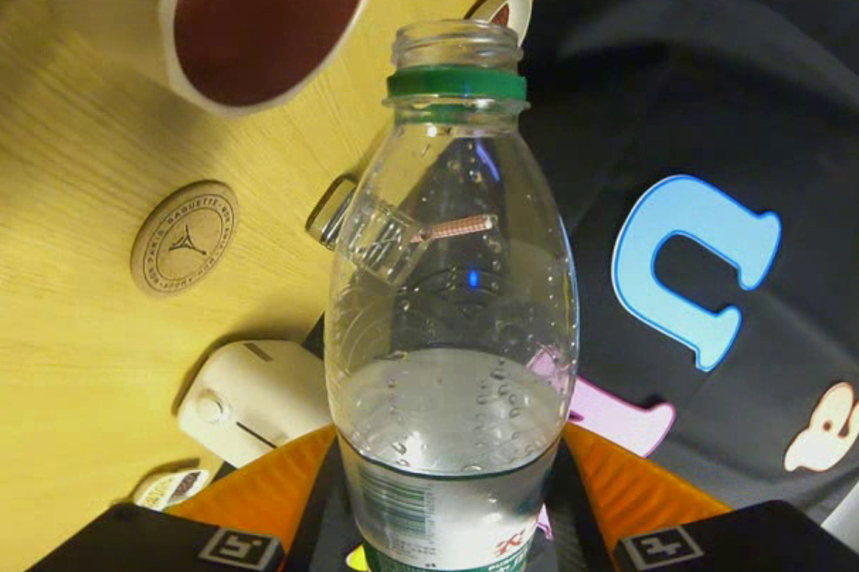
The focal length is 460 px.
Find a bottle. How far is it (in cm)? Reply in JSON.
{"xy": [451, 324], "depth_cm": 8.9}
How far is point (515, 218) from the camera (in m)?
0.092
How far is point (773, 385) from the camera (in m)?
0.684
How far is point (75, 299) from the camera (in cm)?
19.6
